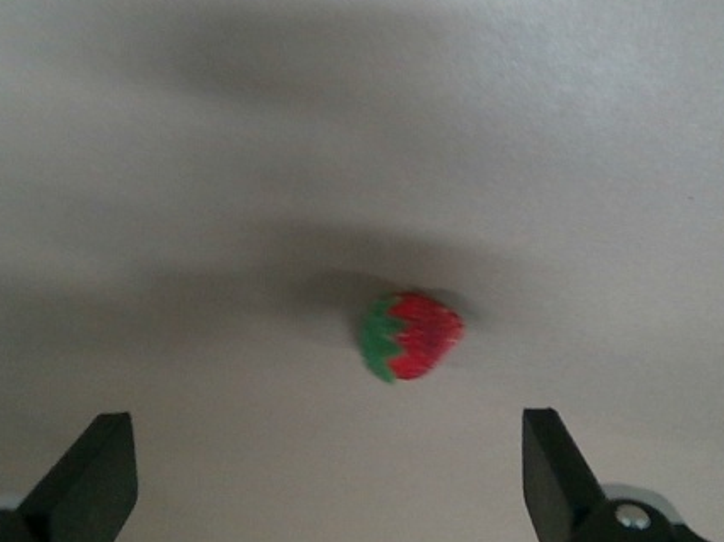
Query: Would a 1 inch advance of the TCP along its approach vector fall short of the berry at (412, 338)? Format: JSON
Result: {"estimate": true}
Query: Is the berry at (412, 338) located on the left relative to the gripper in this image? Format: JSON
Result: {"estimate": false}
